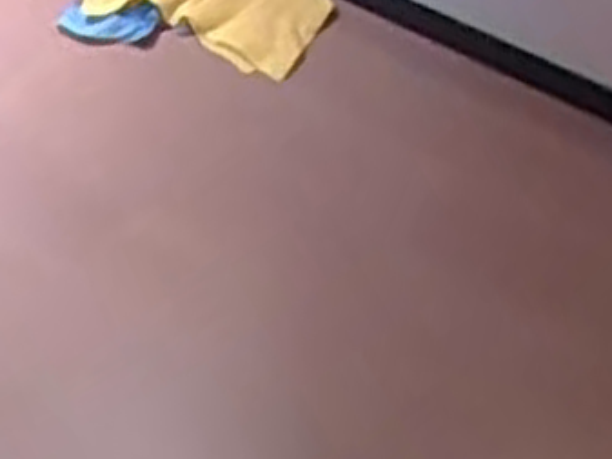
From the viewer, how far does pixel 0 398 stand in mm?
1555

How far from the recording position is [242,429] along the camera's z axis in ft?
5.096

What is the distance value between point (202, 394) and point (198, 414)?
0.027m

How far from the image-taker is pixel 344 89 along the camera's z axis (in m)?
1.821

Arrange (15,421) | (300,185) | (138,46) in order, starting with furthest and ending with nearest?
1. (138,46)
2. (300,185)
3. (15,421)

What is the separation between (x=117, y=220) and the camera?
1731 millimetres

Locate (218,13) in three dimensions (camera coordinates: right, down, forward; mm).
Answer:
(-125, -310, 1918)

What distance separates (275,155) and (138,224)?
20.3 centimetres

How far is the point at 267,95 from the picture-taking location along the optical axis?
1852mm

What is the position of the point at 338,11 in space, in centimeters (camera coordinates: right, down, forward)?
(4.6, -30.9, 190.3)

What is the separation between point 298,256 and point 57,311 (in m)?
0.305

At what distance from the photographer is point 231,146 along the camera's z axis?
1.798 metres

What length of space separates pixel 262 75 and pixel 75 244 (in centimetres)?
37.2

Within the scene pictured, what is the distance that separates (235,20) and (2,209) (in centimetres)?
43.4

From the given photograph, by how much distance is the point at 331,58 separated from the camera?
185.8cm

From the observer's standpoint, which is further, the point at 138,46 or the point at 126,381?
the point at 138,46

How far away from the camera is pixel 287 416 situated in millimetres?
1563

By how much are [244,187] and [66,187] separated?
23.8 cm

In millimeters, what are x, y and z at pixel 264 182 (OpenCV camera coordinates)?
(-55, -61, 1750)

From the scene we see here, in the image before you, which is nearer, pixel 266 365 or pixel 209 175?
pixel 266 365

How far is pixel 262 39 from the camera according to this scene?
1895 millimetres

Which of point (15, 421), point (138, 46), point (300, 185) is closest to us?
point (15, 421)
